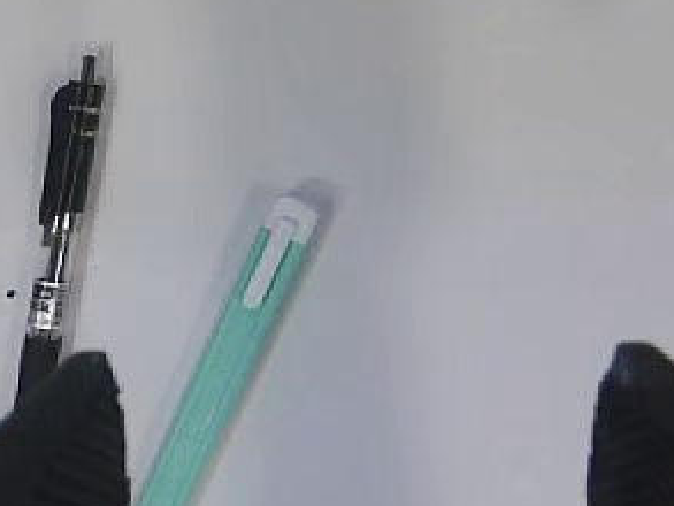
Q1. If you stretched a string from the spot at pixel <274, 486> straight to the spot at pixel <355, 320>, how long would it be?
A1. It's about 60 millimetres.

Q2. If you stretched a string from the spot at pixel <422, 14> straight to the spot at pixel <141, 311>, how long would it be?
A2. It's about 134 millimetres.

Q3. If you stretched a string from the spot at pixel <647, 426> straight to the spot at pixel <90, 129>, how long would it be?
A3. It's about 295 millimetres.

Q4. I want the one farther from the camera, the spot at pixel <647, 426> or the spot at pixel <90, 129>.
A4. The spot at pixel <90, 129> is more distant.

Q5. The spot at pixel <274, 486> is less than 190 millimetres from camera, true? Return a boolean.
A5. False

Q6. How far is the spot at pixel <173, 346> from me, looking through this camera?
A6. About 377 millimetres.

